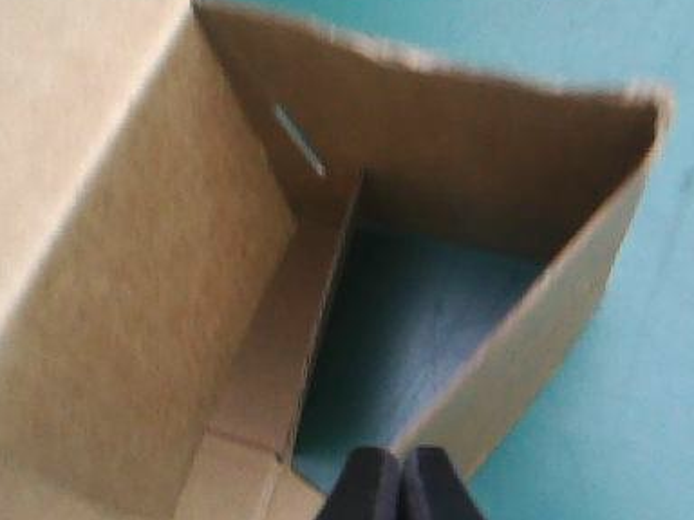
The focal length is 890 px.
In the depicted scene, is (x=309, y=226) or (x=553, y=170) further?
(x=309, y=226)

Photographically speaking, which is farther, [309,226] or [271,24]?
[309,226]

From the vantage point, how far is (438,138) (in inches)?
10.23

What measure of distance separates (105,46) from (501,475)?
8.19 inches

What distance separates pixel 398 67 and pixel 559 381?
161mm

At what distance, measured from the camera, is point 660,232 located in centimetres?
34.3

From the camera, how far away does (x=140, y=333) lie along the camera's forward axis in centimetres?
27.5

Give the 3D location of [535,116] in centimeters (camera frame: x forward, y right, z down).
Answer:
(22.8, 4.8, -3.7)

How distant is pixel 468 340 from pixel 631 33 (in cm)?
14.3

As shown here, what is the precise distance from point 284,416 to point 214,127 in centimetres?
13.0

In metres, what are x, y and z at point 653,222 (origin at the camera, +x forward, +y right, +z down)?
(0.345, 0.120, -0.014)

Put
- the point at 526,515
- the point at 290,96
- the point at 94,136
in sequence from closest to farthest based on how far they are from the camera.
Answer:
1. the point at 94,136
2. the point at 290,96
3. the point at 526,515

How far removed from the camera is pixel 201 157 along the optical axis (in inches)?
10.73

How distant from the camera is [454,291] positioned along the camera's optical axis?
1.159 feet

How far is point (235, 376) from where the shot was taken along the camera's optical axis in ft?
1.178

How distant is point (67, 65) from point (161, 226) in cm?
5.6

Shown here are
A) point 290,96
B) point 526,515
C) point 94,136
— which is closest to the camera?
point 94,136

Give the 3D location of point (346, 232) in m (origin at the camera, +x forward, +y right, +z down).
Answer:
(0.338, 0.000, -0.011)

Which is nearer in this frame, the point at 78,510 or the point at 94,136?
the point at 94,136

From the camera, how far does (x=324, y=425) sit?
350 millimetres

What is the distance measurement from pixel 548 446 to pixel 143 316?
15.9cm

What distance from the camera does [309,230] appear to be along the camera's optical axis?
0.369 m

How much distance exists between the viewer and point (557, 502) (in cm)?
32.7
